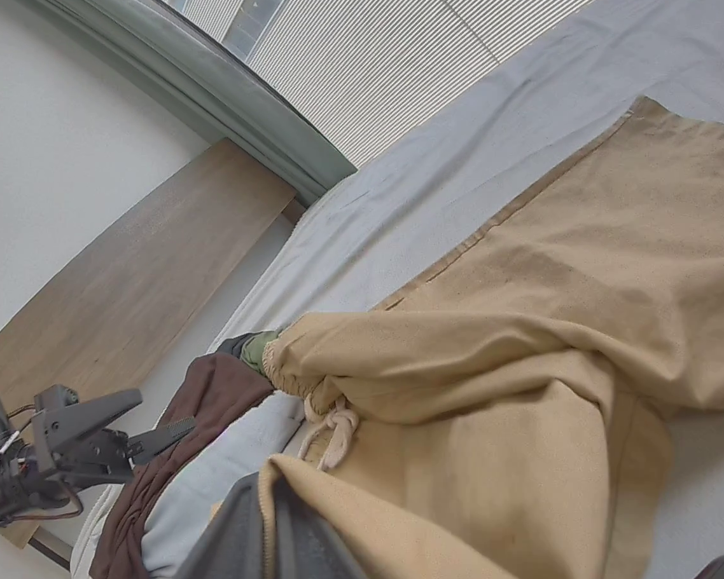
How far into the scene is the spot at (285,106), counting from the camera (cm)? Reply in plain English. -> The camera is separated from the spot at (285,106) by 111.5cm.
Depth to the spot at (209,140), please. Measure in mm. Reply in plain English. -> The spot at (209,140) appears at a camera distance of 1240mm.
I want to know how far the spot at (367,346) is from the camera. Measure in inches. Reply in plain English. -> The distance between the lens and the spot at (367,346) is 7.6in.
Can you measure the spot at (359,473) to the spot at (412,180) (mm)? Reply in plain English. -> From the spot at (359,473) to the spot at (412,180) it is 543mm.
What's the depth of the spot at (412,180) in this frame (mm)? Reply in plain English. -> Looking through the camera, the spot at (412,180) is about 629mm away.
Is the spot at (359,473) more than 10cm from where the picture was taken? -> yes
